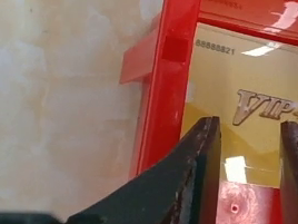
In the real scene, the gold card near (267, 105) and pixel (249, 138) are separated by 0.6 inches, point to point.
The estimated distance from pixel (88, 61) to pixel (80, 204) is 2.4 inches.
The range from the camera to the gold card near (267, 105) is 7.8 inches.
Measured from the camera, pixel (88, 61) is 8.5 inches away.
Straight-line distance, pixel (157, 92) to pixel (133, 98): 3.0 inches.
From the lens, pixel (133, 98) is about 8.6 inches away.
Between pixel (290, 26) and pixel (157, 92), the one lying at greater depth is pixel (290, 26).
